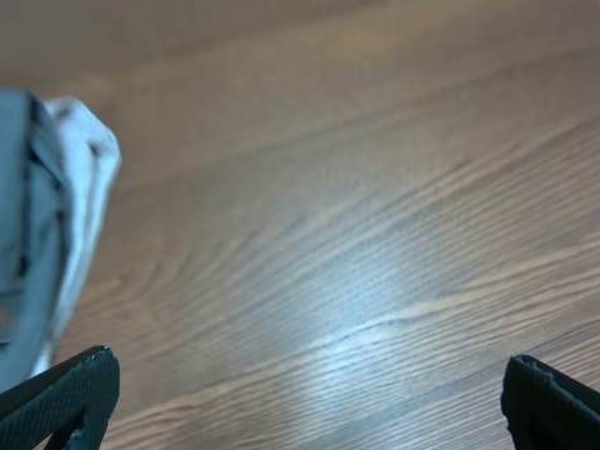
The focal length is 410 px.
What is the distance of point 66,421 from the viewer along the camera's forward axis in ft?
0.260

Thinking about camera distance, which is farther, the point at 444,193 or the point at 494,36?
the point at 494,36

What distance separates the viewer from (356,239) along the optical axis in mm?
396

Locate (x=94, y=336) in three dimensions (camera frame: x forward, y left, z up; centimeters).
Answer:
(36.4, 18.2, -9.9)

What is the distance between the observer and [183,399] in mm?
344

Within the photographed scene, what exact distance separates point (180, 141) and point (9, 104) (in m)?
0.150

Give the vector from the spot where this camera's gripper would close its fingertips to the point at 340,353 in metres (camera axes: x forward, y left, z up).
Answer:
(0.261, -0.034, -0.079)

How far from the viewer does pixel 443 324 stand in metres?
0.364

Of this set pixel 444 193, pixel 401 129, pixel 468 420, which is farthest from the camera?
pixel 401 129

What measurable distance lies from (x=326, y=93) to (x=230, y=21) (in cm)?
14.4

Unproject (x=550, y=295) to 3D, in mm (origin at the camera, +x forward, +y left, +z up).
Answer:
(372, -236, -66)

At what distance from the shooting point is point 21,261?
1.070 feet

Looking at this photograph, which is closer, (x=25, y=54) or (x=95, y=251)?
(x=95, y=251)

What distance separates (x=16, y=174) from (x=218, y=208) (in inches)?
6.59

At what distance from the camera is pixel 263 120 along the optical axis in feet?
1.476

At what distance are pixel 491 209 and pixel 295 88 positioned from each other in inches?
9.94

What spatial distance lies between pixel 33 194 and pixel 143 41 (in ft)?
0.727

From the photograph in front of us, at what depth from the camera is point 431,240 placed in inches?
15.54

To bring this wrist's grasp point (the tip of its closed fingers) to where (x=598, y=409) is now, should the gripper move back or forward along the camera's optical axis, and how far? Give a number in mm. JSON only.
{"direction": "back", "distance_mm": 30}

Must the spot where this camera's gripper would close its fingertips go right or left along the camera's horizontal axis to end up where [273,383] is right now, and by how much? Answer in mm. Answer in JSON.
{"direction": "left", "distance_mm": 25}

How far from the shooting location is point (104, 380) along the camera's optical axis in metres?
0.092

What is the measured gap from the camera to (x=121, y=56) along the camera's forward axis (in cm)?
47.2

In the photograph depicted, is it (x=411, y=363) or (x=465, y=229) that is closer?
(x=411, y=363)

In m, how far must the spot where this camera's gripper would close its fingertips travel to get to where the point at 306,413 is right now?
0.273

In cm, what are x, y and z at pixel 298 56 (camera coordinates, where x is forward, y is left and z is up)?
(48.5, 0.2, 20.1)

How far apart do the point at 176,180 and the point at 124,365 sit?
0.183 metres

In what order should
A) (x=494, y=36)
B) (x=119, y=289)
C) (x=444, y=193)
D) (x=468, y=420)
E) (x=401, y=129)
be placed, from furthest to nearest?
1. (x=494, y=36)
2. (x=401, y=129)
3. (x=444, y=193)
4. (x=119, y=289)
5. (x=468, y=420)
